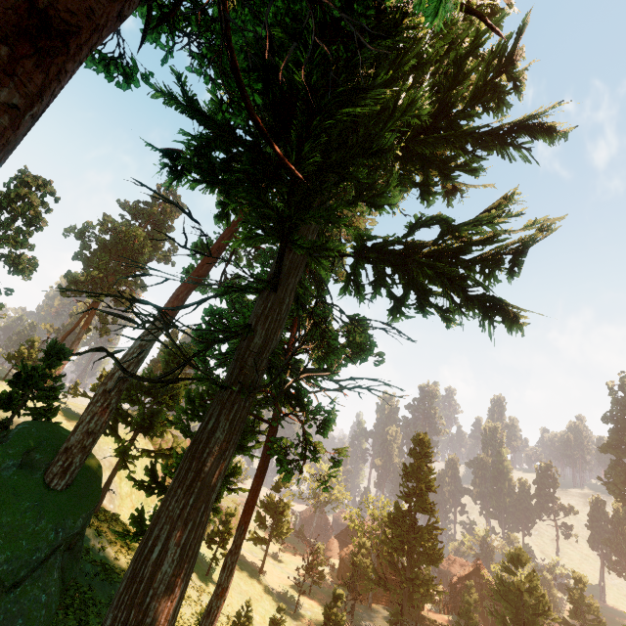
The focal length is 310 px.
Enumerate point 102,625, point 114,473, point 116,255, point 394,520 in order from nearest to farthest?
point 102,625, point 114,473, point 394,520, point 116,255

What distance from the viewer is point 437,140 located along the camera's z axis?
1411cm

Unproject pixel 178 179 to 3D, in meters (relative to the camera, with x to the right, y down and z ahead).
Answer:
(-8.43, -8.36, 19.61)

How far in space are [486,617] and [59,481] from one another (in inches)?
2741

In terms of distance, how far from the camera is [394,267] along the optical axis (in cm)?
1498

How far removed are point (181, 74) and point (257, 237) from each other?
16.0 feet

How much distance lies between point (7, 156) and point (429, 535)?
4740cm

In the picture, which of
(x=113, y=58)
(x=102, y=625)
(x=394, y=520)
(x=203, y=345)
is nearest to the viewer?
(x=113, y=58)

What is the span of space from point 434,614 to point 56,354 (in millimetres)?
66014

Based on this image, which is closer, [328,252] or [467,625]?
[328,252]

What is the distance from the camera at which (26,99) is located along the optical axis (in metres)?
1.27

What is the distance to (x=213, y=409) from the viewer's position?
10305 mm

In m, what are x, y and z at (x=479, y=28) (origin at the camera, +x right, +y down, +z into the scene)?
(5.51, -9.39, 10.34)

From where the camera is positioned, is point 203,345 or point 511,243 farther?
point 511,243

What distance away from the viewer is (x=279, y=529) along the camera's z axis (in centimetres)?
4081

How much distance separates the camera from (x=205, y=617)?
1459 centimetres

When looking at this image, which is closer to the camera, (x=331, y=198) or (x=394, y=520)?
(x=331, y=198)

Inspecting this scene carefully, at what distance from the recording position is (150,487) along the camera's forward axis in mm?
21125

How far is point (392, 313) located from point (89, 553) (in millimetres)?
26627

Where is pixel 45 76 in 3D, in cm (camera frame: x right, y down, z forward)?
(-111, -98, 130)

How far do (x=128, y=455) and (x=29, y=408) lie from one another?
8.05m

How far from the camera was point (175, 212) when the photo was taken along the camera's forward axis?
59625mm

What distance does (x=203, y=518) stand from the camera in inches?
355
